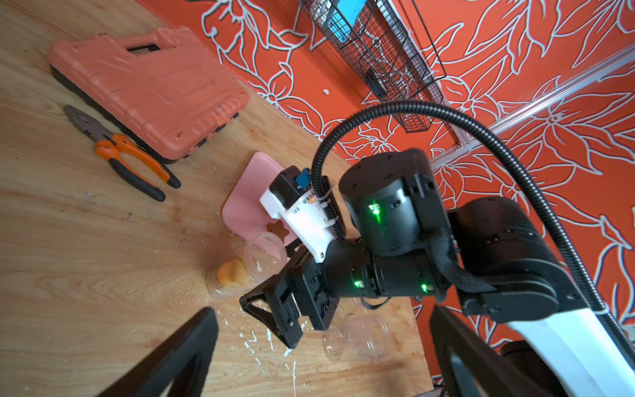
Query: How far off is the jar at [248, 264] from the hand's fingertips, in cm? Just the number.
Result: 21.9
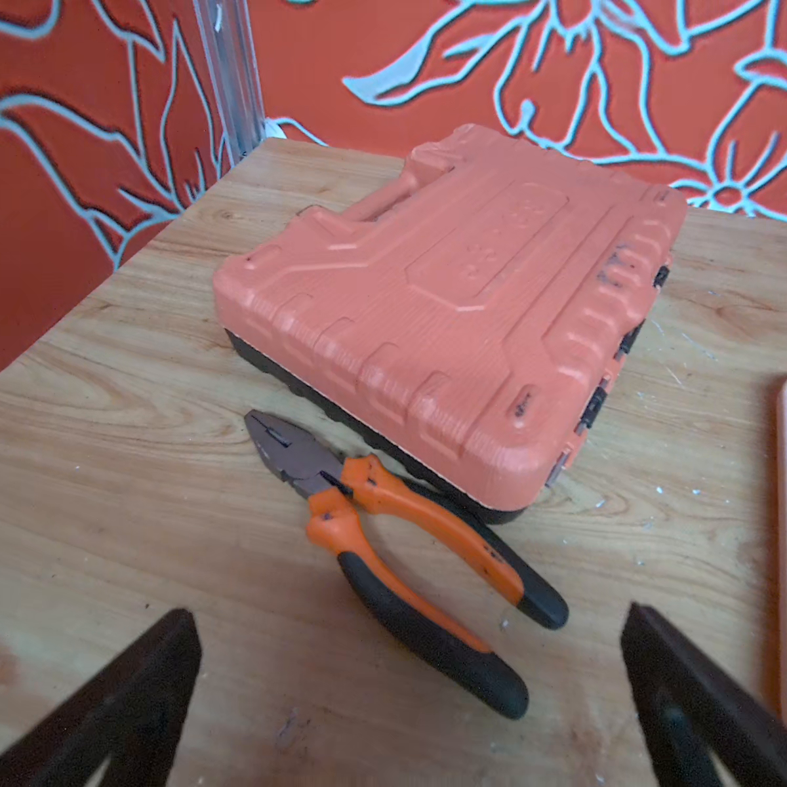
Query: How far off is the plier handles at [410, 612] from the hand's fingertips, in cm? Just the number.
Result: 7.3
